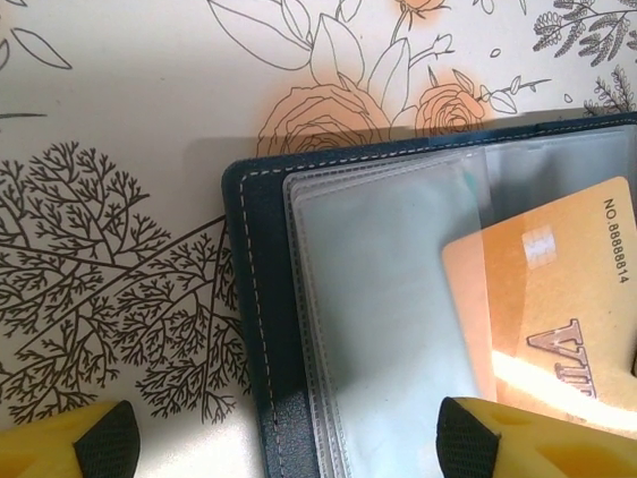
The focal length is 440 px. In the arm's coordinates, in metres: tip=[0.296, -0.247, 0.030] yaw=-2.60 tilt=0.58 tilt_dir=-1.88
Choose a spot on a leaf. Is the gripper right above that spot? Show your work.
Leaf: pixel (249, 18)
Where the gripper would land: (273, 408)
Error right in the image ~ -0.002 m
Error up in the image ~ 0.086 m
Image right, in the arm's axes = (cos(yaw), sin(yaw)) = (cos(-2.60), sin(-2.60)) = (-0.857, -0.516)
Image up, in the arm's axes = (-sin(yaw), cos(yaw)) = (0.516, -0.857)
Move = error right * image right + error up * image up = -0.002 * (-0.857, -0.516) + 0.086 * (0.516, -0.857) = (0.046, -0.073) m
Goal = tip + move = (0.296, -0.247) + (0.046, -0.073) = (0.342, -0.320) m
Length of the move = sqrt(0.046**2 + (-0.073)**2) = 0.086 m
Lined up (within 0.02 m)? 0.086 >= 0.02, so no
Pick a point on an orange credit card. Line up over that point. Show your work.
Orange credit card: pixel (542, 282)
Where the gripper would land: (273, 408)
Error right in the image ~ 0.076 m
Error up in the image ~ 0.024 m
Image right, in the arm's axes = (cos(yaw), sin(yaw)) = (cos(-2.60), sin(-2.60)) = (-0.857, -0.516)
Image up, in the arm's axes = (-sin(yaw), cos(yaw)) = (0.516, -0.857)
Move = error right * image right + error up * image up = 0.076 * (-0.857, -0.516) + 0.024 * (0.516, -0.857) = (-0.053, -0.060) m
Goal = tip + move = (0.296, -0.247) + (-0.053, -0.060) = (0.243, -0.307) m
Length of the move = sqrt((-0.053)**2 + (-0.060)**2) = 0.080 m
Already lined up (within 0.02 m)? 0.080 >= 0.02, so no
